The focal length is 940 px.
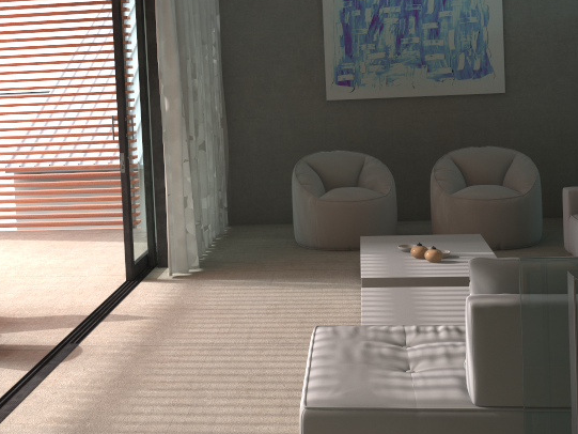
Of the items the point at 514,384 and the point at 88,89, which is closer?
the point at 514,384

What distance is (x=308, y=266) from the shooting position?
758 centimetres

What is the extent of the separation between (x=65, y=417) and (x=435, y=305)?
2.07m

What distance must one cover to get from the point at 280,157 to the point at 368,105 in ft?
3.34

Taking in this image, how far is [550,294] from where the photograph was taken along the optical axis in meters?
2.92

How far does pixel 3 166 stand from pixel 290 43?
821 cm

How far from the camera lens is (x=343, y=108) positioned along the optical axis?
942 cm

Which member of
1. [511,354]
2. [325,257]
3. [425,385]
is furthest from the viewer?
[325,257]

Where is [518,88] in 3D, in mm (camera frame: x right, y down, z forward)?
(2220, -1253, 9265)

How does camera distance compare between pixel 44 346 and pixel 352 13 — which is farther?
pixel 352 13

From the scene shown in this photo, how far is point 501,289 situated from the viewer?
11.4 ft

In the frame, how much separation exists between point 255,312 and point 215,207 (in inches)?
109

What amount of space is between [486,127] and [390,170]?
1.02 meters

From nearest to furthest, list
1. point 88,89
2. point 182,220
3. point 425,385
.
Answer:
1. point 425,385
2. point 182,220
3. point 88,89

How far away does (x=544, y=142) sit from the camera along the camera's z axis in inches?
367

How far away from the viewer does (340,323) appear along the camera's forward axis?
5930 mm

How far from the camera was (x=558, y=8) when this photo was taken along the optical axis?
912cm

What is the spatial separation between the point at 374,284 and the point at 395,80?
148 inches

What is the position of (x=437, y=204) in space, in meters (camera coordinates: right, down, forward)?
(1.26, -0.11, 8.19)

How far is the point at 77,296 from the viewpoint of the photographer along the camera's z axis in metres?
6.91

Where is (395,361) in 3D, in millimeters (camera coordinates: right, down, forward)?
(421, 571, 3893)

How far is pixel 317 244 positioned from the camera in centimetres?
820
